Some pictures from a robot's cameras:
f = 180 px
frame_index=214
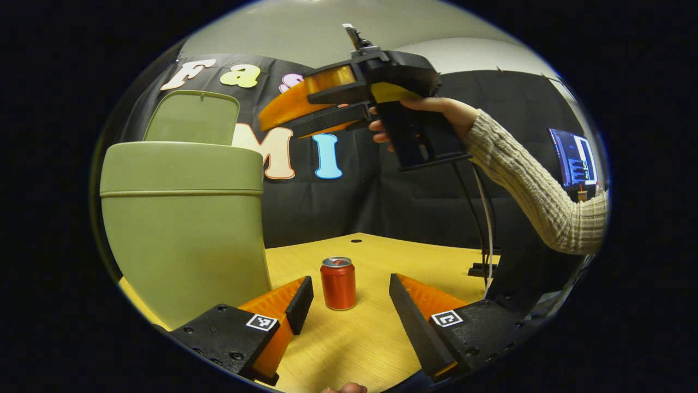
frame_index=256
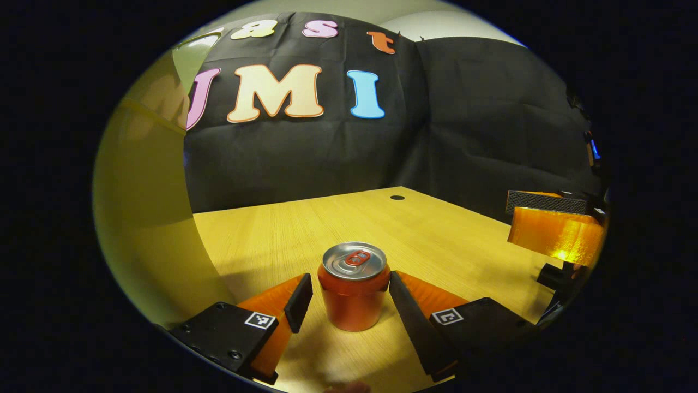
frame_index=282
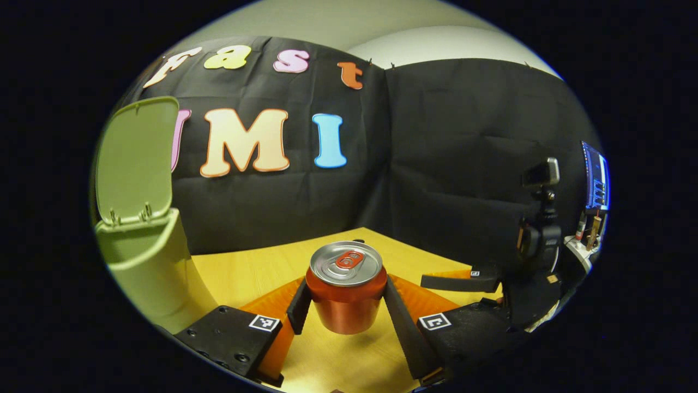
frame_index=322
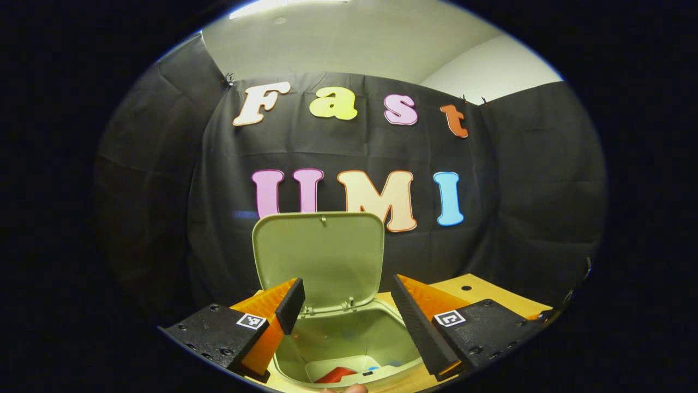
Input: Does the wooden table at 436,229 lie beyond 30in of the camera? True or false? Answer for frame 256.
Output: False
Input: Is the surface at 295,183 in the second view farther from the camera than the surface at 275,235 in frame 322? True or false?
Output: True
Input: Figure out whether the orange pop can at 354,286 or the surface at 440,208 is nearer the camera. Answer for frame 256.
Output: orange pop can at 354,286
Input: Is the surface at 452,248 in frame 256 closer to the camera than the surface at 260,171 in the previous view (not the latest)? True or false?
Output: True
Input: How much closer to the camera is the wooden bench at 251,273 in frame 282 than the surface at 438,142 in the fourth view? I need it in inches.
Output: 11.8
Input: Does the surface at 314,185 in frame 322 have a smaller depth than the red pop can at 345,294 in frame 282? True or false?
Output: False
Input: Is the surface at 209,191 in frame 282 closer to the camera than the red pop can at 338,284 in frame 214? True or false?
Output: False
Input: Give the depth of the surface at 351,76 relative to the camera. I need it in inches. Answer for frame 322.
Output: 28.1
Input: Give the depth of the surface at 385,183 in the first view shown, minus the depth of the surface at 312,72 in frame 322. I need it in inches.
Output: 16.0
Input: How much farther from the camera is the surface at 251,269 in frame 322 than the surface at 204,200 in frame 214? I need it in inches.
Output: 20.4
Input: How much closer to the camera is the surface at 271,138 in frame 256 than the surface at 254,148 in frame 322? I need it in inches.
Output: 4.2
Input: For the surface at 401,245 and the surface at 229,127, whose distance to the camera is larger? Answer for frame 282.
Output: surface at 401,245
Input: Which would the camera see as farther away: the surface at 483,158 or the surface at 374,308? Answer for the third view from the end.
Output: surface at 483,158
